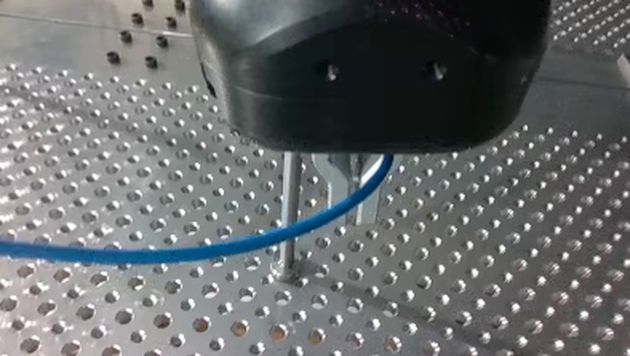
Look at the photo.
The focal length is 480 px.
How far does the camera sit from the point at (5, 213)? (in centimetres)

29.0 centimeters.

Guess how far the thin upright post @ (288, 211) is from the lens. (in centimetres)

23.7 centimeters.

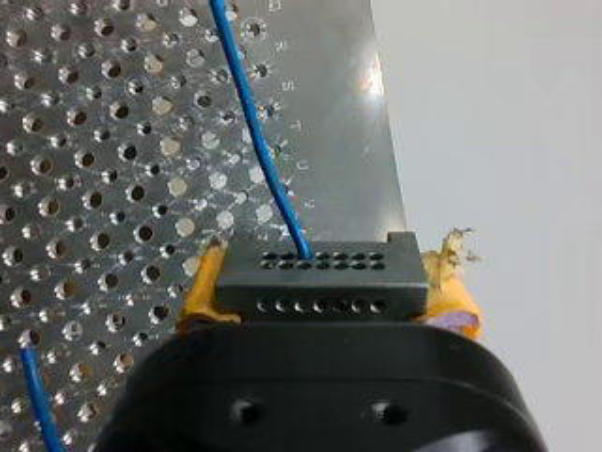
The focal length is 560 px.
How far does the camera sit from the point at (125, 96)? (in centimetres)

27.3 centimeters.

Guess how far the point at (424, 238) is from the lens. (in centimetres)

31.0 centimeters.

